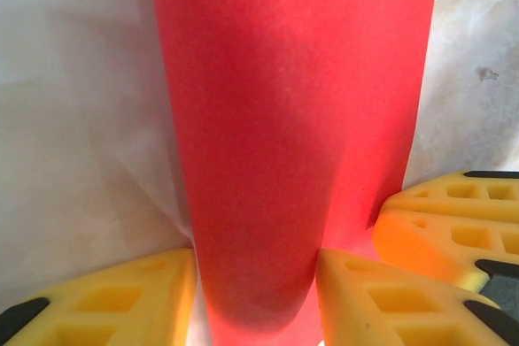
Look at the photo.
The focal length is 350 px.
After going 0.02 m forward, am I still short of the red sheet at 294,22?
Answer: no
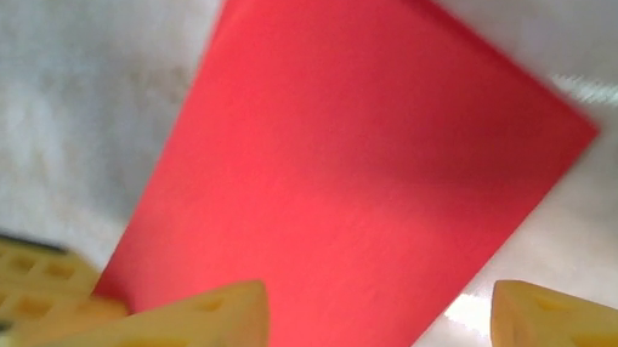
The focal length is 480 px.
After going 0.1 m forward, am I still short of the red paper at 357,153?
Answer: no
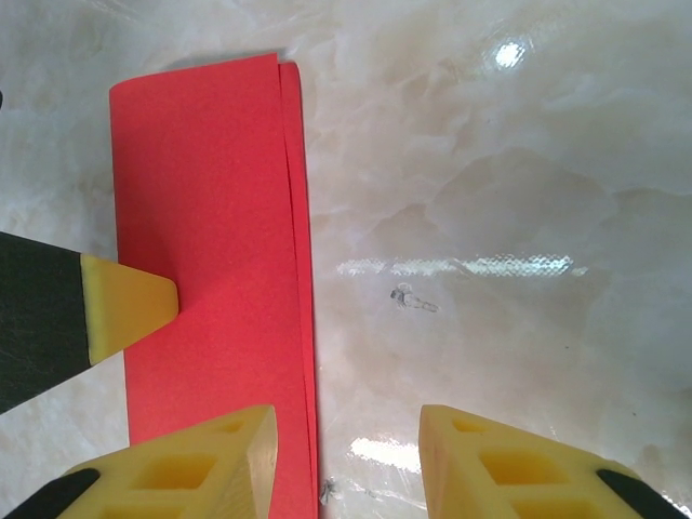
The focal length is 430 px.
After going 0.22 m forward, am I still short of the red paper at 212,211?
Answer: no
